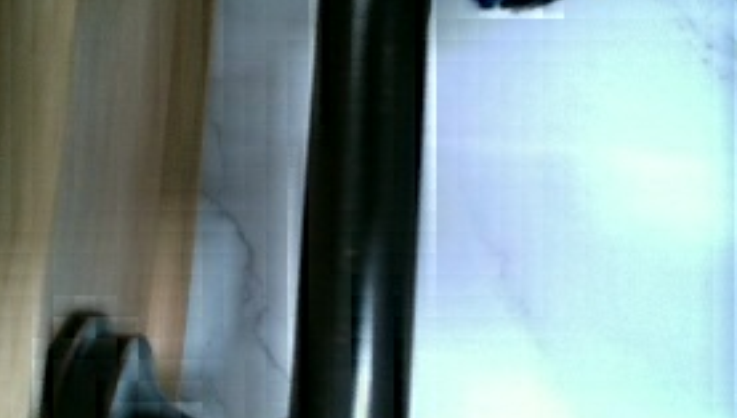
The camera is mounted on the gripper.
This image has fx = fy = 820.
From where the camera is, is the spot at (54,334) the more distant one compared to the spot at (725,318)? No
Compute the depth of the spot at (38,291) in camera coordinates. [centimeters] 10.2 cm
How far does the camera sit from the spot at (735,382), in centimeters? 23.6 cm
